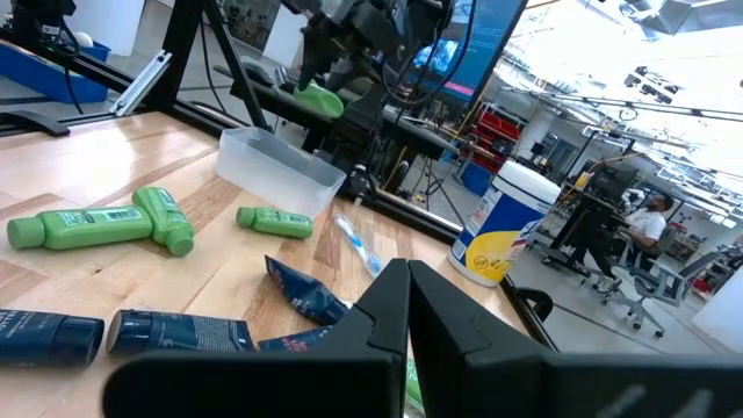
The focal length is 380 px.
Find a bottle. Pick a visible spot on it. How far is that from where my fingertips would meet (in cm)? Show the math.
Where the fingertips would meet: at (407, 275), depth ~ 10.9 cm
Bottle: at (60, 230), depth ~ 29.9 cm
Ahead = object depth - fingertip depth = 29.9 - 10.9 = 19.0 cm
Right of the fingertips ~ -26.1 cm
Down from the fingertips ~ -0.3 cm
Straight-line distance = sqrt(ahead**2 + right**2 + down**2) = sqrt(19.0**2 + (-26.1)**2 + (-0.3)**2) = 32.3 cm
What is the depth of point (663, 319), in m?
4.285
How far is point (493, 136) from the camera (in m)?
5.313
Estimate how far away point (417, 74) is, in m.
1.221
